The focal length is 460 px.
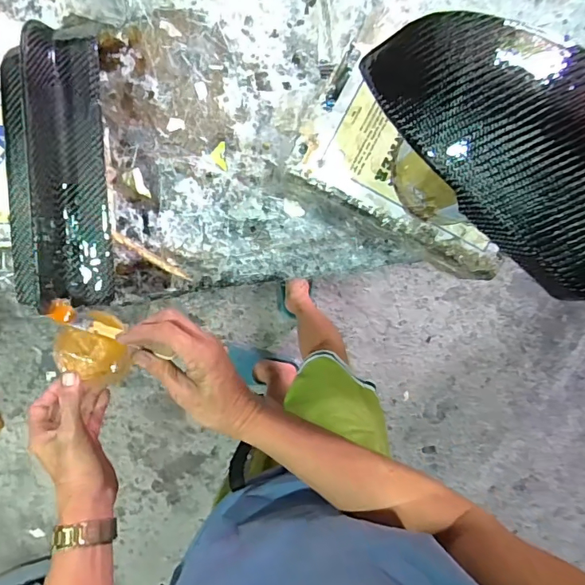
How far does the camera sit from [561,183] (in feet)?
1.05

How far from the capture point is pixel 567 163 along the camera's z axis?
32.0 cm

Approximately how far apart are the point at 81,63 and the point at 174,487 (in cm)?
124.9

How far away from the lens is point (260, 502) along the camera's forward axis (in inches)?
20.10

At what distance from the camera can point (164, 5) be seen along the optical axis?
53.0 cm

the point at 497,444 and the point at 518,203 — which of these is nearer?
the point at 518,203

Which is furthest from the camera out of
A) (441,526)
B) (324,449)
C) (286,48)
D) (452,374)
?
(452,374)

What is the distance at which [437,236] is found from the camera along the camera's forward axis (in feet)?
1.51

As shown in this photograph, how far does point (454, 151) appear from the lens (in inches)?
12.65

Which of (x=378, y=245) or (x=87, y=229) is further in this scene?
(x=378, y=245)

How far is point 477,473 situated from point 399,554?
47.69 inches

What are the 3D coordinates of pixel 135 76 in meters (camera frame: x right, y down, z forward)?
(-0.187, -0.257, 0.545)

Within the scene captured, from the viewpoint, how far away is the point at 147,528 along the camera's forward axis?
1.42 m

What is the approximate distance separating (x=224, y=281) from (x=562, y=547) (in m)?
1.48

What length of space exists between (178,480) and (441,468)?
30.67 inches

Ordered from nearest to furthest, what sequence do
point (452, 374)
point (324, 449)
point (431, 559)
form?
point (431, 559)
point (324, 449)
point (452, 374)

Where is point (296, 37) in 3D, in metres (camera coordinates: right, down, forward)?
(0.005, -0.304, 0.540)

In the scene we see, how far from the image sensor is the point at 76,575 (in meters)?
0.41

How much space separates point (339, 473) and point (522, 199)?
0.896 feet

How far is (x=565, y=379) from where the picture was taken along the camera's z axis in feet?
4.48

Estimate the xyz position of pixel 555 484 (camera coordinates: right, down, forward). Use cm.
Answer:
(81.0, 59.1, 142.1)

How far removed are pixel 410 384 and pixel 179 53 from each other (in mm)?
1108

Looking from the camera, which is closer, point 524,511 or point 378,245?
point 378,245
